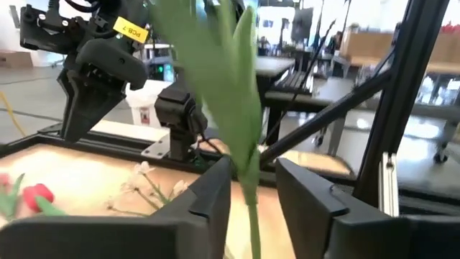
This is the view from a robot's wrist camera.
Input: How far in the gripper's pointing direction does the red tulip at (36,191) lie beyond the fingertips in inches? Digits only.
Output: 8.3
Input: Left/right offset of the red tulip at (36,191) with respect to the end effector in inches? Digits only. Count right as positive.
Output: -12.6
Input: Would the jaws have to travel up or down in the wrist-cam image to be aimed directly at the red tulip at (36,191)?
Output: down
